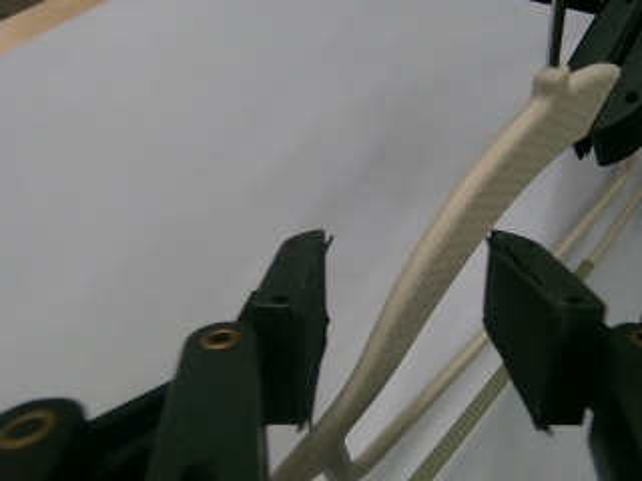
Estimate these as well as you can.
Q1. Let me know the depth of point column 179, row 33.
A1. about 0.396 m

Q2. Find the depth of point column 237, row 291.
A2. about 0.231 m

Q3. What depth does the camera see point column 201, row 283 at?
A3. about 0.236 m

Q4. What's nearer the camera in this picture, point column 255, row 245 or point column 364, row 63?
A4. point column 255, row 245

Q5. camera to point column 432, row 177 distance pls
A5. about 0.275 m

Q6. Please determine how far apart point column 255, row 245 and point column 179, row 33 are.
A6. about 0.253 m

